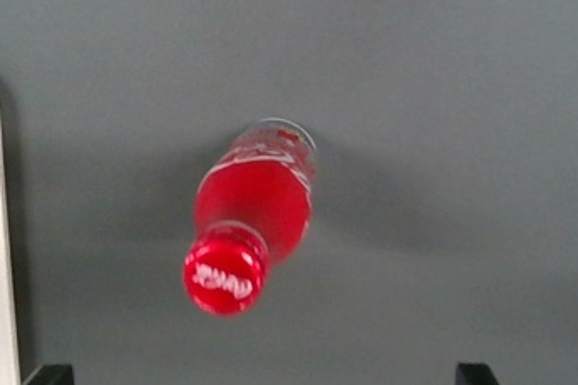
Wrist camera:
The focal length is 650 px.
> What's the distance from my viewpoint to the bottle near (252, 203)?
0.262 metres.
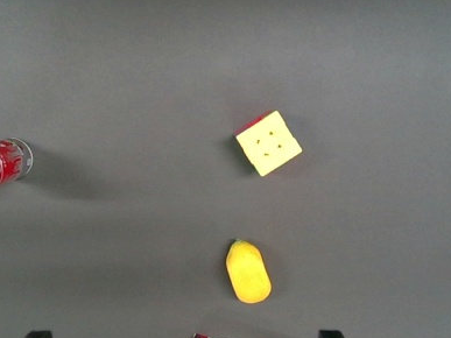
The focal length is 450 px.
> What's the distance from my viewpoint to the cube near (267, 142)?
0.523 metres.
